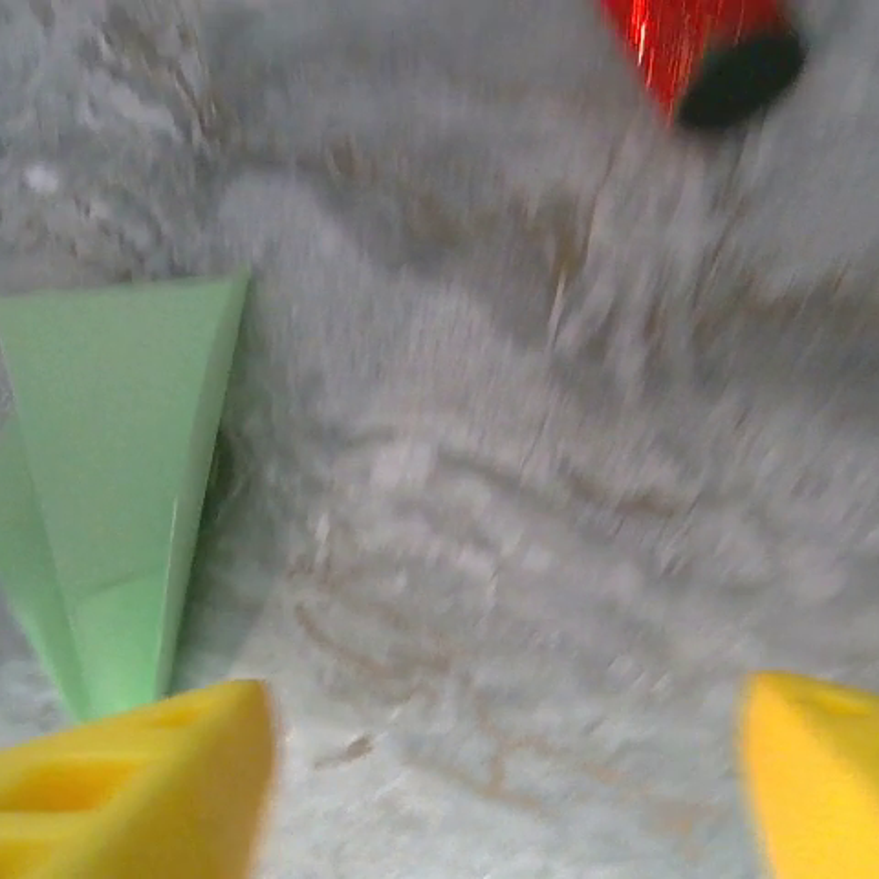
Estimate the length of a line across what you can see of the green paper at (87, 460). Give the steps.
Physical size ≈ 16.1 cm
Endpoints: (46, 667), (122, 288)
Size in the image = sqrt((122 - 46)^2 + (667 - 288)^2) = 387 px
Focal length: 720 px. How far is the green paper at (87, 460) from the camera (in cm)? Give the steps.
Depth = focal length * physical size / size in the image = 720 * 16.1 / 387 = 30.0 cm
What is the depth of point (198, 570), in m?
0.264
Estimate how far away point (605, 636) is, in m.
0.195
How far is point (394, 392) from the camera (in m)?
0.240
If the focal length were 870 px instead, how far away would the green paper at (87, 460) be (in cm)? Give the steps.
Depth = focal length * physical size / size in the image = 870 * 16.1 / 387 = 36.2 cm
